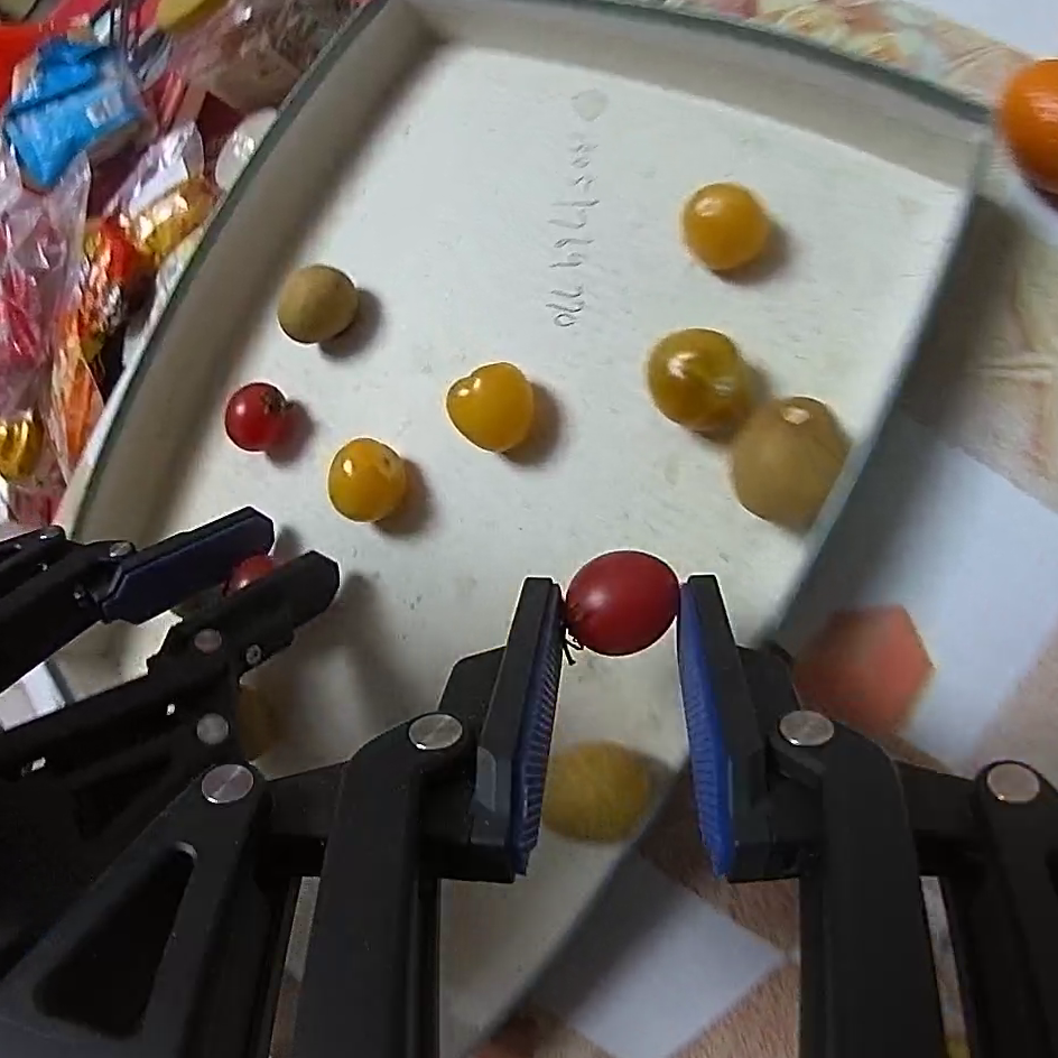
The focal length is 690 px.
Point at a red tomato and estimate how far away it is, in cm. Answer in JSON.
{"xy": [622, 600], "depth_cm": 11.4}
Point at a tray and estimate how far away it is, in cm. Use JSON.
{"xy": [492, 155], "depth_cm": 20.5}
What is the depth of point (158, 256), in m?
0.44
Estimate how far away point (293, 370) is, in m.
0.21
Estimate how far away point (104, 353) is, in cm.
40.9
